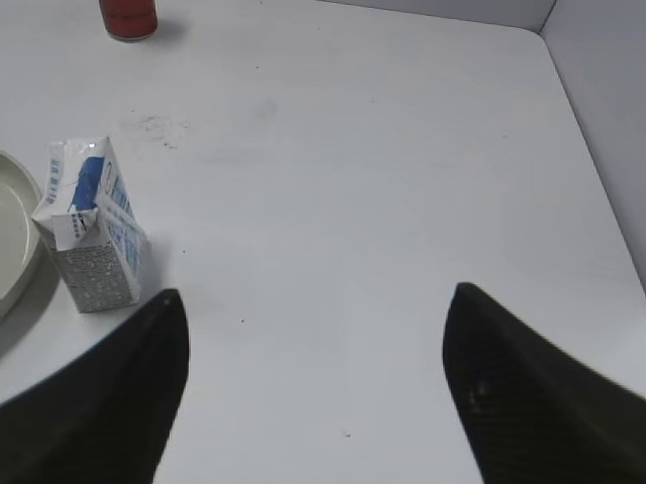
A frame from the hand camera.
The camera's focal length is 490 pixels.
What's the z-distance of the milk at x=88, y=233 from the camera? Give it in centimetres. Use a full sentence. It may not be in the frame, in which case answer 'absent'.

The milk at x=88, y=233 is at a depth of 29.0 cm.

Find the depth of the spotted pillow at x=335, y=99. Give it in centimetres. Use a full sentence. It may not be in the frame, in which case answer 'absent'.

absent

